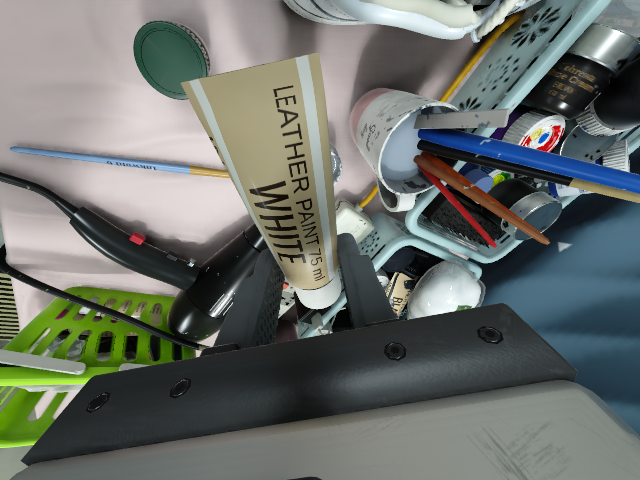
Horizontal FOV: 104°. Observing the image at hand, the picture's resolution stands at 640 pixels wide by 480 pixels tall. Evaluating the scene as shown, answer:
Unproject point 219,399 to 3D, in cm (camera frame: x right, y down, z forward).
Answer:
(-2.2, 3.4, 5.4)

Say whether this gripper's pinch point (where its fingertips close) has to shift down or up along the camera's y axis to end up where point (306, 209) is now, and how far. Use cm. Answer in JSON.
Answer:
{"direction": "up", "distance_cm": 2.2}

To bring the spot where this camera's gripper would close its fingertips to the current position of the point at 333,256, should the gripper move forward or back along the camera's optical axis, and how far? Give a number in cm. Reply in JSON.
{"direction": "back", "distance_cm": 2.0}

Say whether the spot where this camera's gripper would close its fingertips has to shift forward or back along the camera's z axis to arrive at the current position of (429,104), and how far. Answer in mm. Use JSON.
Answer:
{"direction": "forward", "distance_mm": 26}

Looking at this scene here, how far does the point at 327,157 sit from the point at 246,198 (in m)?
0.039

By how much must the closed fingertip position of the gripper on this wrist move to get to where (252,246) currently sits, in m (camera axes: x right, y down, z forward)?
(-0.074, -0.001, 0.146)

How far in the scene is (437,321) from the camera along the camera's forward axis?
6.1 cm

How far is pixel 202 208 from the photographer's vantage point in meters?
0.298

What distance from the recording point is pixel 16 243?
273 millimetres

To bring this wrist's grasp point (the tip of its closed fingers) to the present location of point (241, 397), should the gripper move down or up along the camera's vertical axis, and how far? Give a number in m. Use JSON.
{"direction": "down", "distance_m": 0.025}

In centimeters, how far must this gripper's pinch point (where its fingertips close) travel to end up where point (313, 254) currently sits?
3.0

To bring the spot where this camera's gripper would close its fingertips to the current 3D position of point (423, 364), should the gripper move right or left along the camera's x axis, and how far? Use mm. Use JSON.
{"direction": "right", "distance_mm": 28}

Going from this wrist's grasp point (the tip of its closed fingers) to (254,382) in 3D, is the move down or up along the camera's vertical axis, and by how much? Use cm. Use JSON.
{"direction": "down", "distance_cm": 2.3}

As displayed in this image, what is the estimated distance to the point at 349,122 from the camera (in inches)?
10.48

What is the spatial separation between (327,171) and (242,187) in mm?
37

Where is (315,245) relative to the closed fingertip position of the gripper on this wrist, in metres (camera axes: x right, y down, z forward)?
(0.004, -0.006, -0.032)

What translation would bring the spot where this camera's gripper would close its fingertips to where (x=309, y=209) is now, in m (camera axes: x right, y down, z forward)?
(0.002, -0.022, -0.046)

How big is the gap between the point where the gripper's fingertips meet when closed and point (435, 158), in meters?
0.152

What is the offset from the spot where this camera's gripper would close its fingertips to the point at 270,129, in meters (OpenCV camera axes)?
(-0.011, -0.049, -0.062)

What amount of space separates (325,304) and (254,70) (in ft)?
0.405
